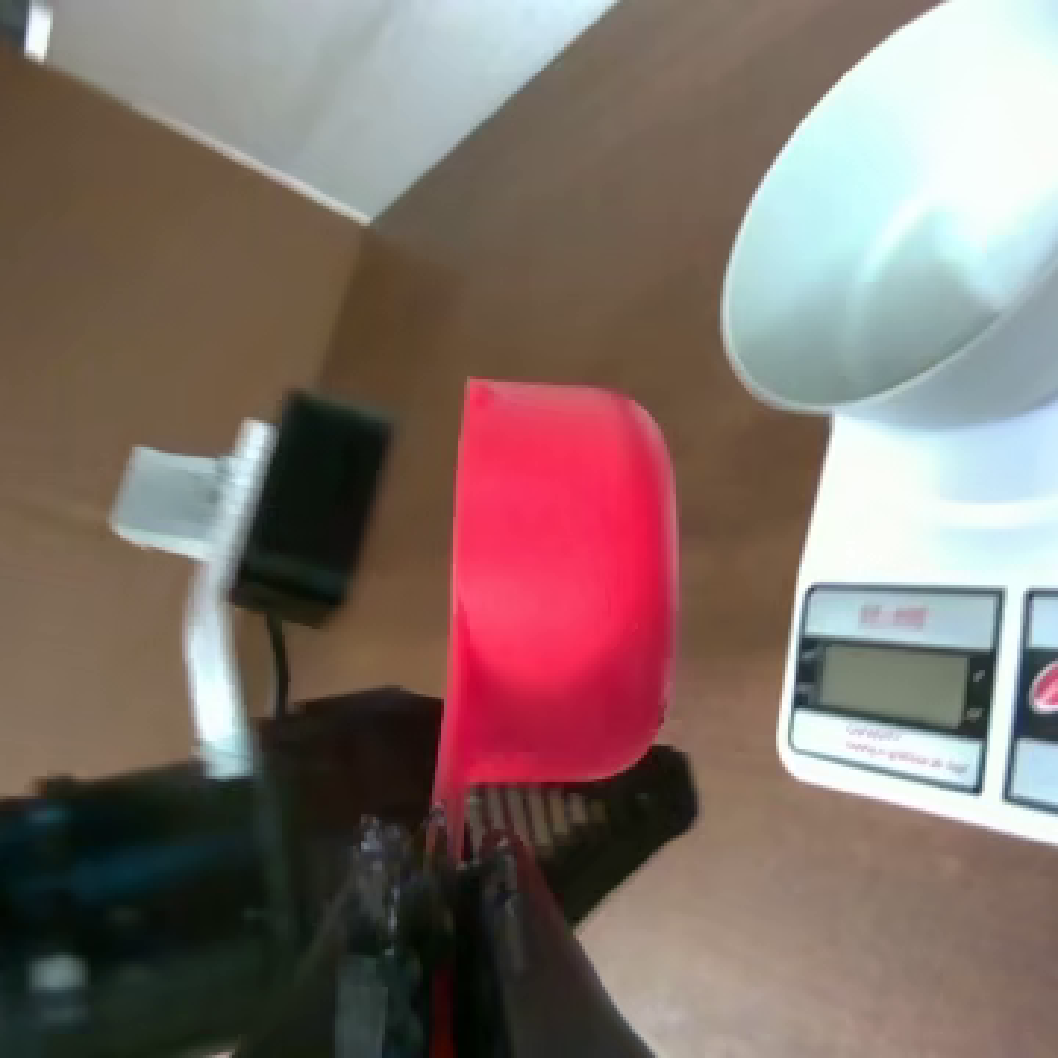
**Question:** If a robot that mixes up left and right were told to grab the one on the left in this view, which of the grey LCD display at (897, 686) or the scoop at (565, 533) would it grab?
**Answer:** the grey LCD display

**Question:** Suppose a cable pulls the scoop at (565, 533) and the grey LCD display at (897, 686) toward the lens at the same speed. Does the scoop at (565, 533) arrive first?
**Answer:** yes

